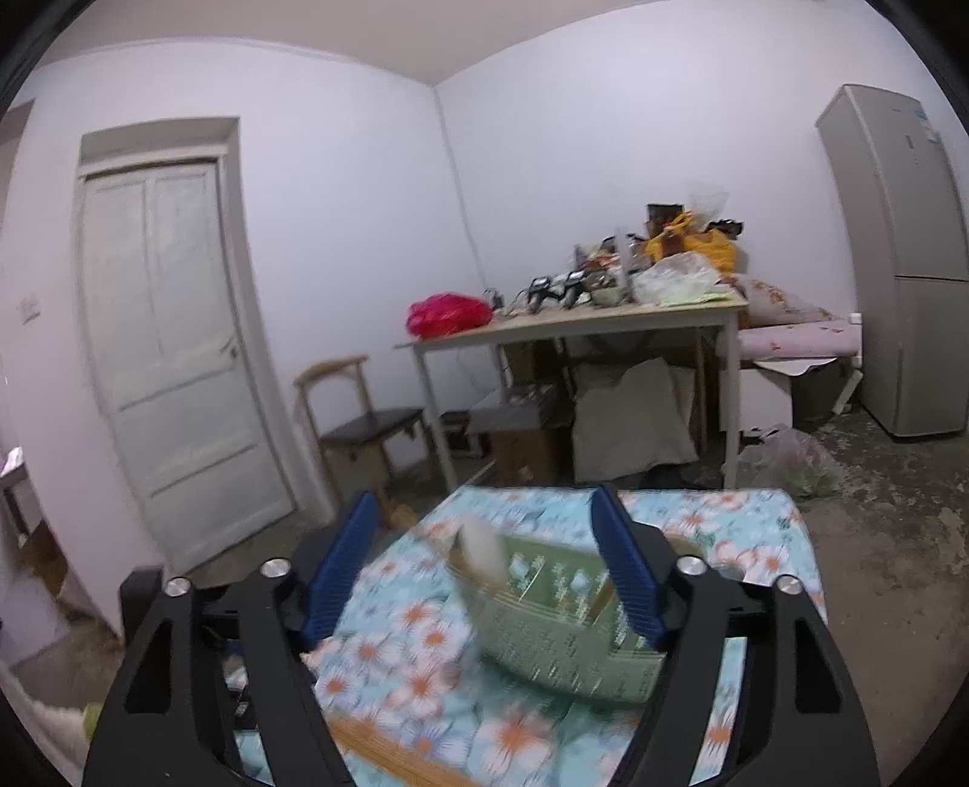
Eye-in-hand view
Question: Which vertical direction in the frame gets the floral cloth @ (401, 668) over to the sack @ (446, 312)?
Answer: up

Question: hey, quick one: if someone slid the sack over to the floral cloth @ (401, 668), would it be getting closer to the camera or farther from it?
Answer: closer

